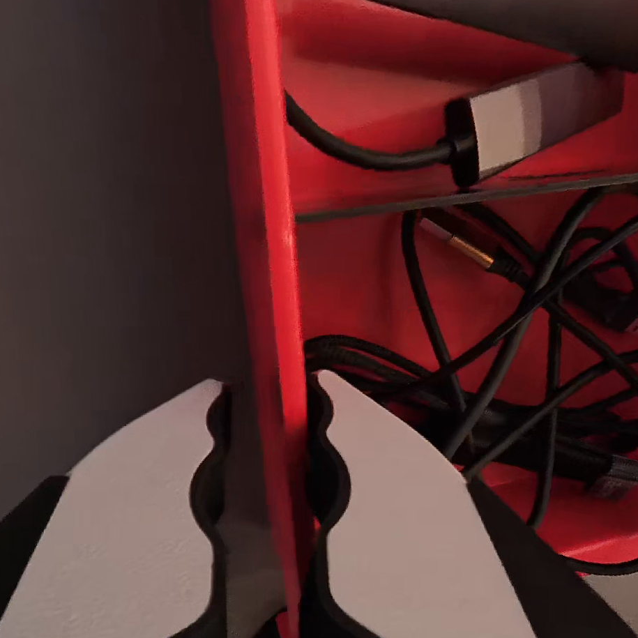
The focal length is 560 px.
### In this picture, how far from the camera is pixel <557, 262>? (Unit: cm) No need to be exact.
20 centimeters

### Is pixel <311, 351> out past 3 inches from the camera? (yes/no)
yes

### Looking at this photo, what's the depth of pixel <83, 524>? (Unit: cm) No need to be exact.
8 centimeters

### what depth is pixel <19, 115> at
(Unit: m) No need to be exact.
0.17 meters

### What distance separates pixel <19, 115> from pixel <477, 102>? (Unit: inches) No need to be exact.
5 inches

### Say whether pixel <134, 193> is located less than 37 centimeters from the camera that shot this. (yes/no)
yes

